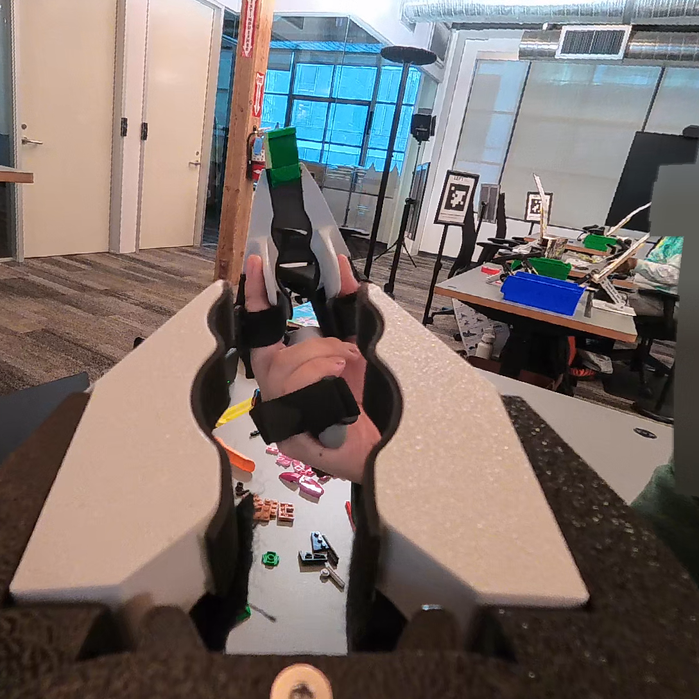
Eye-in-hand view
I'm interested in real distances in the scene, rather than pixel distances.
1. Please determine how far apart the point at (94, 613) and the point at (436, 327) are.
Approx. 4122 millimeters.
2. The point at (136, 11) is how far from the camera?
Approx. 4093 millimeters.
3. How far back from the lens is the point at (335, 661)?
Approx. 53 millimeters.
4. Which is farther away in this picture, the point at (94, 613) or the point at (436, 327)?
The point at (436, 327).
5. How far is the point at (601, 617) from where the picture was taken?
Approx. 65 millimeters.
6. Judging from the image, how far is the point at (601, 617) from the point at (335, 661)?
Approx. 33 millimeters.
